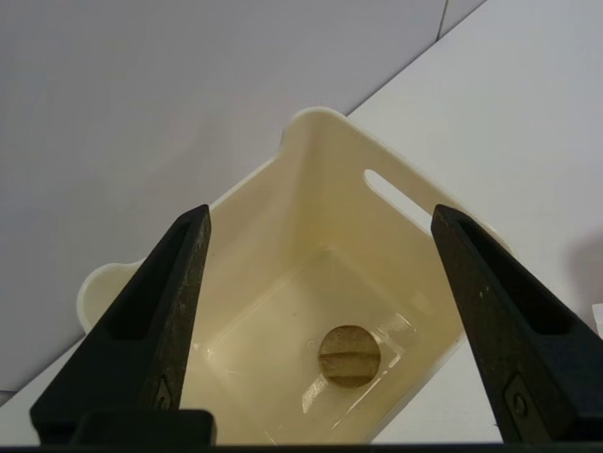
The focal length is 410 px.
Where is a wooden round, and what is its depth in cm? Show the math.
Location: (350, 350)
Edges: (318, 356), (380, 356)
Apparent size = 380 - 318 = 62 px
Physical size ≈ 3.8 cm
Distance = focal length × physical size / apparent size = 410 × 3.8 / 62 = 25.1 cm
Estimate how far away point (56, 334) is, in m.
0.241
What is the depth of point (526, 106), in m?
0.308
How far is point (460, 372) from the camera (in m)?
0.229
